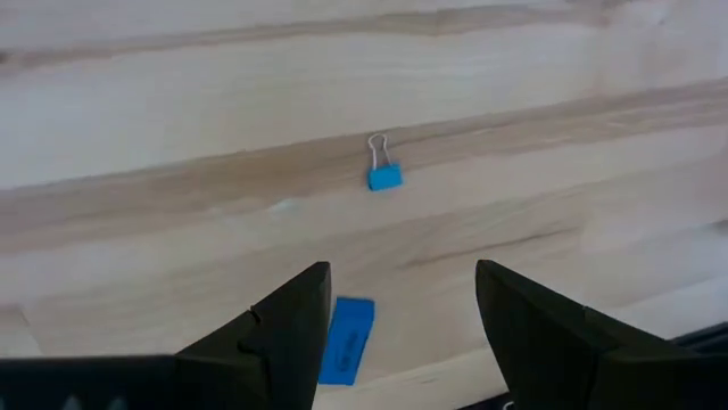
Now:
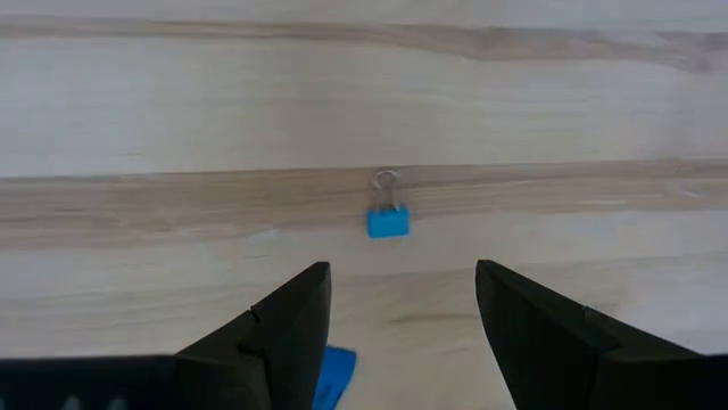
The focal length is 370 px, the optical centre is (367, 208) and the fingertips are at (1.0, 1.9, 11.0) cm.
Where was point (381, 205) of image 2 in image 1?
[377, 163]
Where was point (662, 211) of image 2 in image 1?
[596, 141]
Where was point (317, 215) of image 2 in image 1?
[326, 179]
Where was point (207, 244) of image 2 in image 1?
[237, 218]
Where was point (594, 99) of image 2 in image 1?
[528, 57]
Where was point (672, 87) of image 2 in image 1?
[584, 41]
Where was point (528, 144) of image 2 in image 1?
[484, 98]
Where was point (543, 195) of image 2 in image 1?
[503, 139]
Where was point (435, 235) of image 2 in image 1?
[425, 183]
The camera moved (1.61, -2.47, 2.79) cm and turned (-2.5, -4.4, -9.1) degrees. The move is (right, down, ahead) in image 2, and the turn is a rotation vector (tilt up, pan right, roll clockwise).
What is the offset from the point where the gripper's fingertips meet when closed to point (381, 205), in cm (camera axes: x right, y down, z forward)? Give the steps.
In image 1: (377, 163)
Lens distortion: small
Corrected for the turn = (377, 163) rotated by (2.5, 4.4, 9.1) degrees = (414, 151)
Disparity in y = 151 - 205 = -54 px
Pixels from centre = 151 - 208 = -57 px
Depth = (focal length * move down - pixels from centre * move ahead) / disparity = (370 * (-2.47) - (-57) * 2.79) / (-54) = (-913.9 - (-159.03)) / (-54) = -754.87 / (-54) = 14.0 cm
Right of the camera = (x - centre x) * depth / focal length = (381 - 367) * 14.0 / 370 = 0.5 cm
Down from the camera = (y - centre y) * depth / focal length = (205 - 208) * 14.0 / 370 = -0.1 cm
From the fingertips = (right, down, depth) - fingertips = (0.5, -0.1, 14.0) - (1.0, 1.9, 11.0) = (-0.5, -2.0, 3.0) cm
Between the fingers? no
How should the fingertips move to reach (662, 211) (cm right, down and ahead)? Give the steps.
In image 1: (596, 141)
Lens distortion: small
Corrected for the turn = (596, 141) rotated by (2.5, 4.4, 9.1) degrees = (649, 162)
Disparity in y = 162 - 211 = -49 px
Pixels from centre = 162 - 208 = -46 px
Depth = (focal length * move down - pixels from centre * move ahead) / disparity = (370 * (-2.47) - (-46) * 2.79) / (-49) = (-913.9 - (-128.34)) / (-49) = -785.56 / (-49) = 16.0 cm
Right of the camera ~ 13.0 cm
Down from the camera ~ 0.1 cm
From the fingertips = (right, down, depth) - fingertips = (13.0, 0.1, 16.0) - (1.0, 1.9, 11.0) = (12.0, -1.8, 5.0) cm
Between the fingers? no
